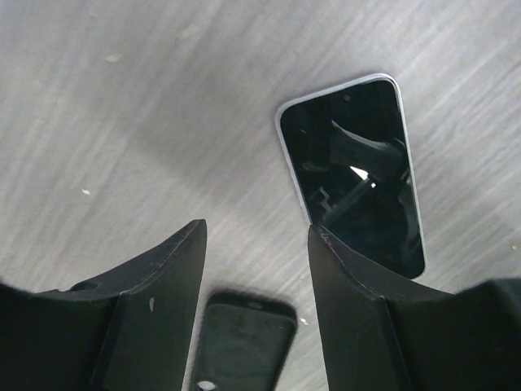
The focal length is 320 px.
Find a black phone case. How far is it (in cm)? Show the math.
Position in the image: (247, 331)
Endpoints: (200, 339), (286, 356)
Size in pixels = √((286 − 200)² + (356 − 339)²) = 88 px
Actual size ≈ 7.4 cm
Depth = focal length × actual size ÷ size in pixels = 320 × 7.4 ÷ 88 = 26.9 cm
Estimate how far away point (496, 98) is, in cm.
18.2
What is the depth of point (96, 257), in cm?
24.7
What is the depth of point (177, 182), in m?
0.22
